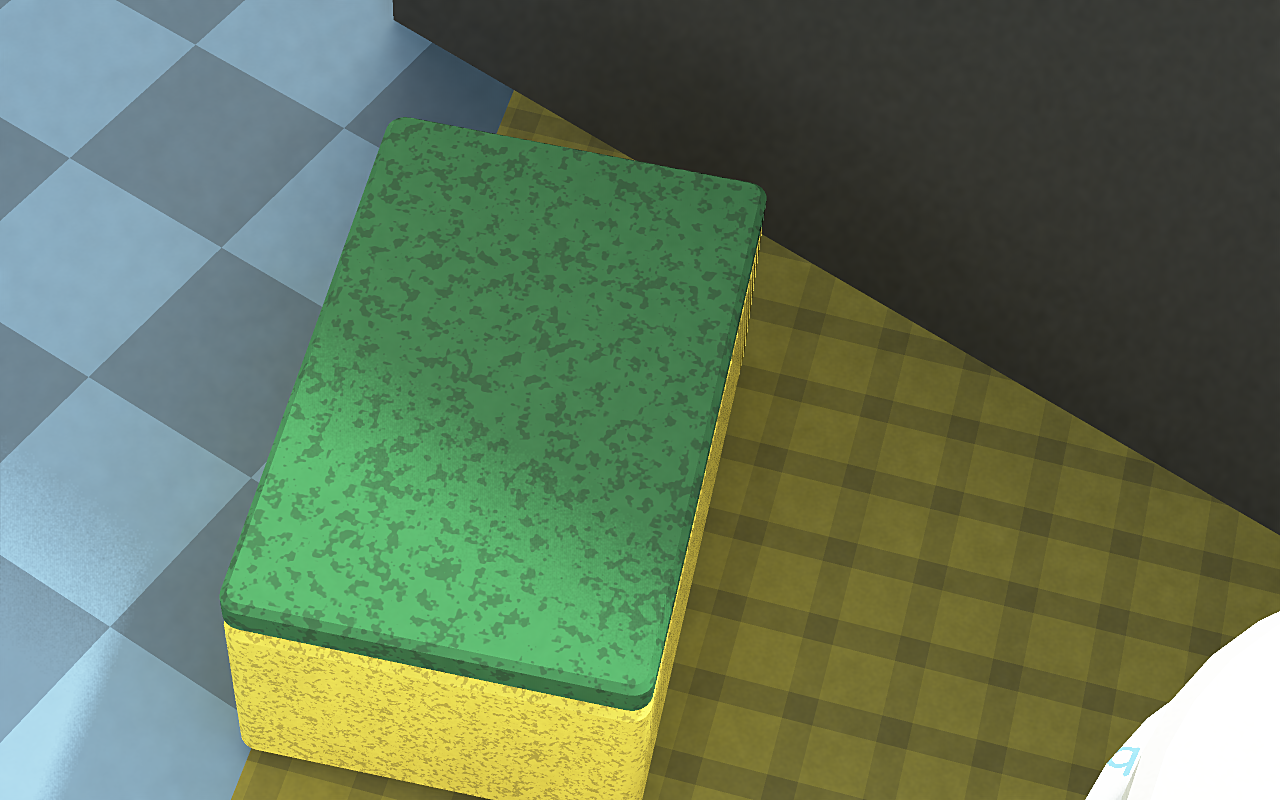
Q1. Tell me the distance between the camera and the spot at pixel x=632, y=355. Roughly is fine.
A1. 350 millimeters

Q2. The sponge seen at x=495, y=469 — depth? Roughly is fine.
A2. 337 millimeters

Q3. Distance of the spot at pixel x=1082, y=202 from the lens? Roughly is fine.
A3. 363 millimeters

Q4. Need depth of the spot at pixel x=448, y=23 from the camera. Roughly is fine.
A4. 431 millimeters

